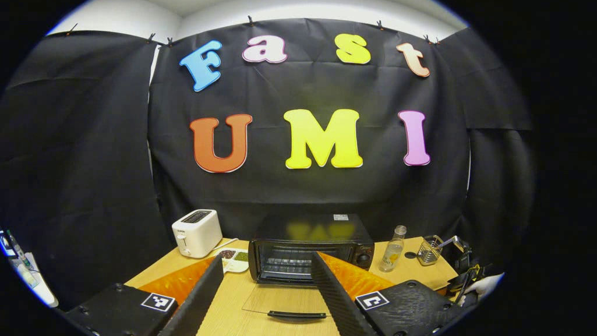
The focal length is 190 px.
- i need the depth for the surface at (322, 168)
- From the lens, the surface at (322, 168) is about 0.730 metres away.
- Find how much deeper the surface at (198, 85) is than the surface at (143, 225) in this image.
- Depth-wise, the surface at (198, 85) exceeds the surface at (143, 225) by 0.137 metres.
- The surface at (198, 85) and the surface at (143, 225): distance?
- The real-world distance between the surface at (198, 85) and the surface at (143, 225) is approximately 0.776 metres.
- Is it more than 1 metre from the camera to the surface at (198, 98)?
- No.
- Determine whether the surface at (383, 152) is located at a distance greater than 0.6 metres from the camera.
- Yes.
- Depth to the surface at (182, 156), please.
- The estimated depth of the surface at (182, 156) from the camera is 0.696 metres.
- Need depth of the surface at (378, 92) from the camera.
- Measured from the camera, the surface at (378, 92) is 0.713 metres away.
